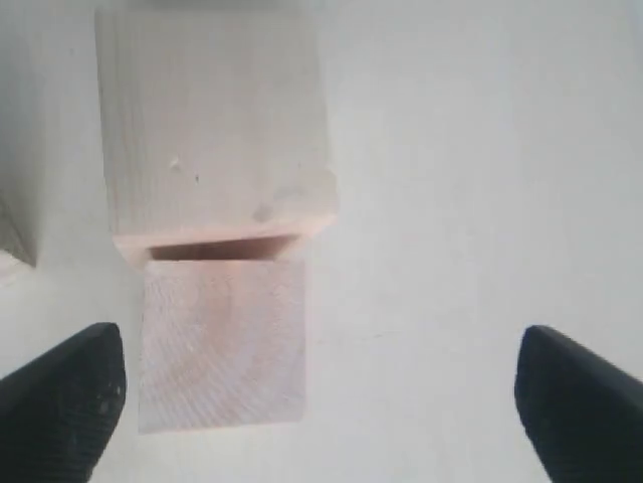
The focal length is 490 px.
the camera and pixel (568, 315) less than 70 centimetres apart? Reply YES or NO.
YES
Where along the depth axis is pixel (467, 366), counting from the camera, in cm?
27.3 centimetres
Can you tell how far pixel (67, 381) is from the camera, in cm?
9.5 centimetres
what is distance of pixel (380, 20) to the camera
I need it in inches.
11.5 inches
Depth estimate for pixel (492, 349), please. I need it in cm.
27.9 centimetres
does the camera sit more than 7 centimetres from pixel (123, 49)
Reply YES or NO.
YES
